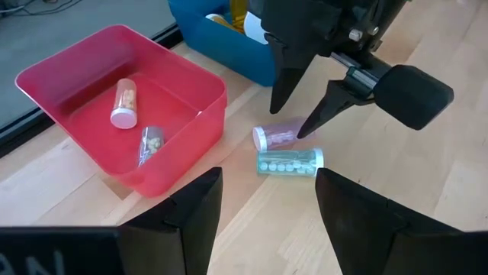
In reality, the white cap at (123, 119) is 0.027 metres wide.
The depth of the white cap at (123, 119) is 0.275 metres.
